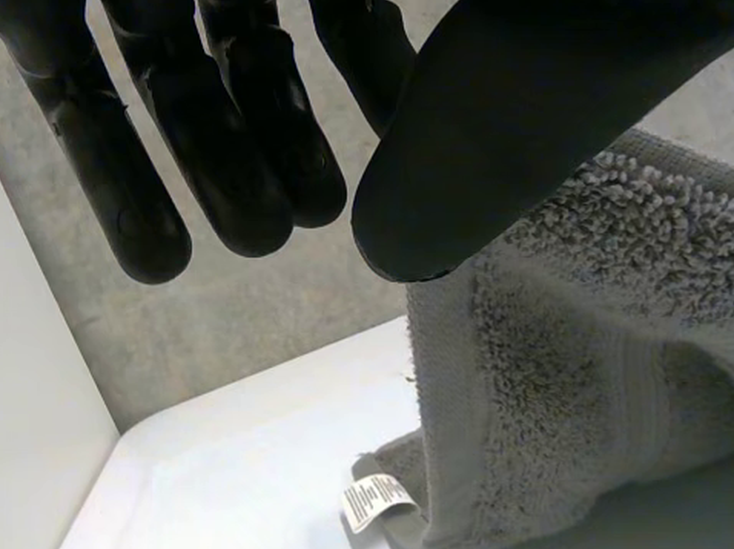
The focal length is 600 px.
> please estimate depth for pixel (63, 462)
551mm
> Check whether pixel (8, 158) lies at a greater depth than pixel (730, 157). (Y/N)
N
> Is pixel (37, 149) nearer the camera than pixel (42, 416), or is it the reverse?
Pixel (42, 416)
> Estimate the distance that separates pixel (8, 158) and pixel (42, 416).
300mm
